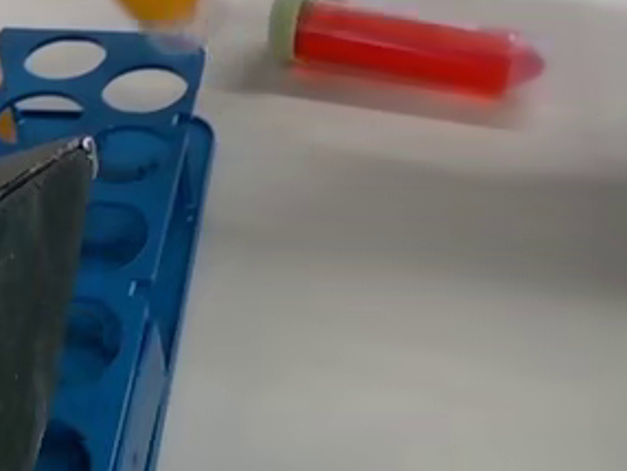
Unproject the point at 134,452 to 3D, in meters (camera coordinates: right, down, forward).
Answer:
(-0.042, 0.051, 0.211)

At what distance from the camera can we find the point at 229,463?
241 millimetres

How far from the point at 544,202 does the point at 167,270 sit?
137mm

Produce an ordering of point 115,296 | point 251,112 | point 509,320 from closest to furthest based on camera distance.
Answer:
point 115,296
point 509,320
point 251,112

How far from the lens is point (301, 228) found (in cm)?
30.2

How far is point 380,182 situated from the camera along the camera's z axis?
12.55 inches

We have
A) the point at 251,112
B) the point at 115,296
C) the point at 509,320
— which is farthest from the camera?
the point at 251,112

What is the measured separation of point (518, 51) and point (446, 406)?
6.09 inches

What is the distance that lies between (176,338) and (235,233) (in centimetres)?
5.2

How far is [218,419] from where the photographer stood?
25.0 centimetres

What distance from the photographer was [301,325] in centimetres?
27.4

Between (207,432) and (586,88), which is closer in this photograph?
(207,432)

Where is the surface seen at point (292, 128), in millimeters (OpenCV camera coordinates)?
(-8, -43, 341)

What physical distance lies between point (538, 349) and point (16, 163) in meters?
0.21

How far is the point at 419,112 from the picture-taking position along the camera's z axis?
34.9 centimetres

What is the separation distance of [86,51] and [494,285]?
167mm

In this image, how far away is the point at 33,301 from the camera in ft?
0.27

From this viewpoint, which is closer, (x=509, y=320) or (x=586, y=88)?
(x=509, y=320)

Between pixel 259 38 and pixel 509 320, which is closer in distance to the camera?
pixel 509 320

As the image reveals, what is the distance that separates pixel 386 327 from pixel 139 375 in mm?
88

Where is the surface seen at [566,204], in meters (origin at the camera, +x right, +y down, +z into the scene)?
(0.091, -0.011, 0.310)

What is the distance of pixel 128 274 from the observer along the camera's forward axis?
8.85 inches

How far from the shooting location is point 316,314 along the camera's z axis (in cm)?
27.6
